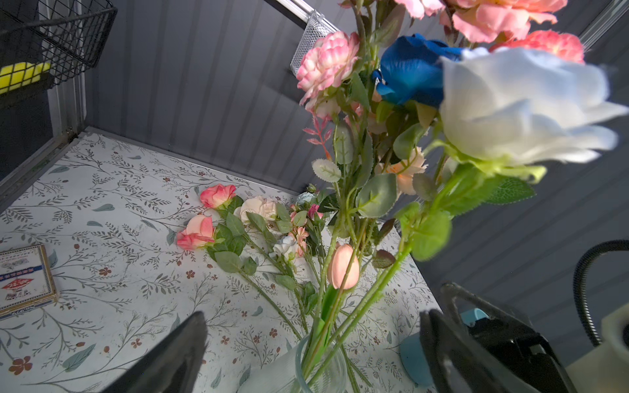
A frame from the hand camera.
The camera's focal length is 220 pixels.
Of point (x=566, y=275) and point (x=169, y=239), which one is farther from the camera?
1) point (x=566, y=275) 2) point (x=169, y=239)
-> 1)
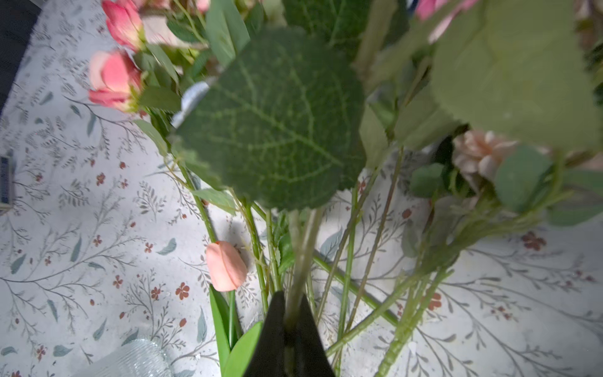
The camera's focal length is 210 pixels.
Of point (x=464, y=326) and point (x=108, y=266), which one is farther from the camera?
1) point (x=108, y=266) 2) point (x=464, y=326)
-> 1)
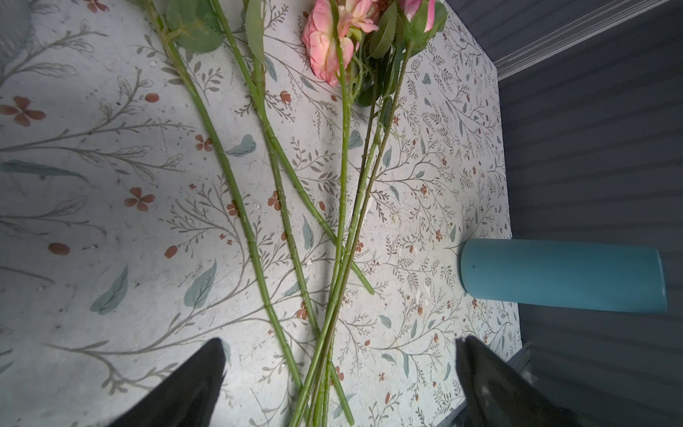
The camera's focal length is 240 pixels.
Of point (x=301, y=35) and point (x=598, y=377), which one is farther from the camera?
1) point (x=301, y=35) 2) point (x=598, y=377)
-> 2)
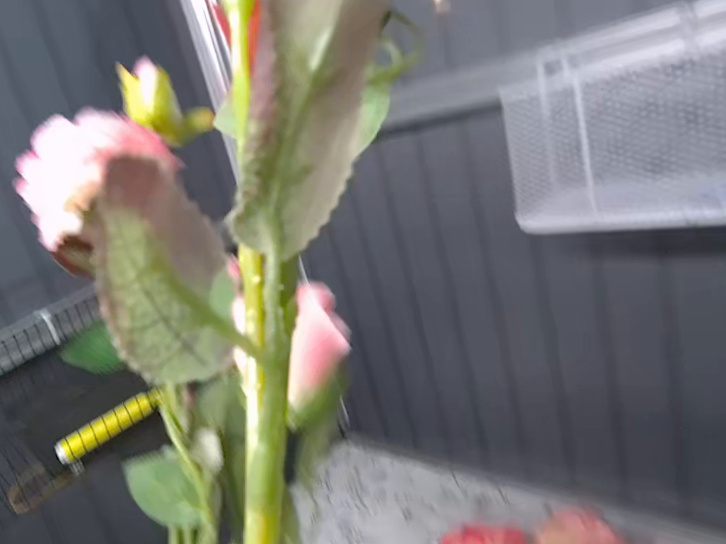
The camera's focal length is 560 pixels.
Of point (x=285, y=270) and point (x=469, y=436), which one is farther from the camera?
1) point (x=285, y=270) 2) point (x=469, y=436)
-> 2)
